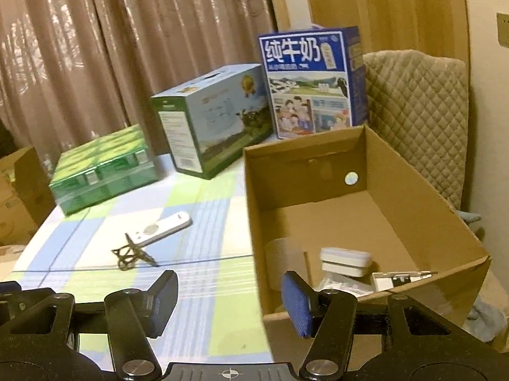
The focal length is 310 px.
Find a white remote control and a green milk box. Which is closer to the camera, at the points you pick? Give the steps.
White remote control: pixel (157, 231), depth ≈ 56.4 cm
Green milk box: pixel (103, 168), depth ≈ 69.9 cm
Compare the depths: 56.4 < 69.9
Closer: white remote control
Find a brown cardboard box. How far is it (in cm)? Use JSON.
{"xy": [392, 216], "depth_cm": 44.1}
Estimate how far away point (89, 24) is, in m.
1.361
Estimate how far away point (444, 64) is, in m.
0.638
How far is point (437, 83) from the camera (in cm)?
66.3
